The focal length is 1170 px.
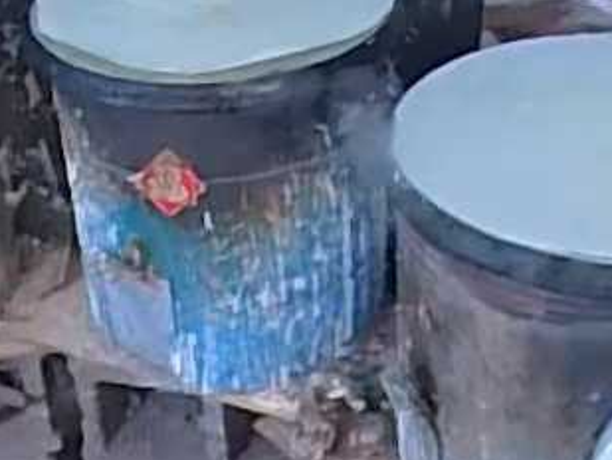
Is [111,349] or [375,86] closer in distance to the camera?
[375,86]

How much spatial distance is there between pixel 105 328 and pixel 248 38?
1.383ft

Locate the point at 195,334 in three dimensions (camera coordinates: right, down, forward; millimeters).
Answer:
(-124, 114, 1298)

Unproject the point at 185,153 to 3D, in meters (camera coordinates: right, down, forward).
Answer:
(-0.122, -0.077, 1.165)

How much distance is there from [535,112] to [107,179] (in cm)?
44.5

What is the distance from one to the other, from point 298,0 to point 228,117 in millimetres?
170

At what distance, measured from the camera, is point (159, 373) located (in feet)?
4.550

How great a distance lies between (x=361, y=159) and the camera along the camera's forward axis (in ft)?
4.104

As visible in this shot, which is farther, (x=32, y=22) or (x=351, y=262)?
(x=351, y=262)

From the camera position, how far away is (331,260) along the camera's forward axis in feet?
4.279

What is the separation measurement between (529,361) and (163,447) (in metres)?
0.805

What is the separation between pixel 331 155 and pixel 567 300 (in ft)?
1.179

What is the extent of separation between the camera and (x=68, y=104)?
1.243 m

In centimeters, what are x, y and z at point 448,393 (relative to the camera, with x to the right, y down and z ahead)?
(12.4, 14.3, 105.9)

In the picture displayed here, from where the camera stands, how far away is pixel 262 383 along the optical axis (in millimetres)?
1344

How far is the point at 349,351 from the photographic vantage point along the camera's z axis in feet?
4.615

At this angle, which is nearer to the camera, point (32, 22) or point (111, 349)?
point (32, 22)

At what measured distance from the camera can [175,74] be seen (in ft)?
3.660

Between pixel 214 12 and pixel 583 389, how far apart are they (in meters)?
0.530

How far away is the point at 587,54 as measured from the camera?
1.137 metres

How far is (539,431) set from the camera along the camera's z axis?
1008mm
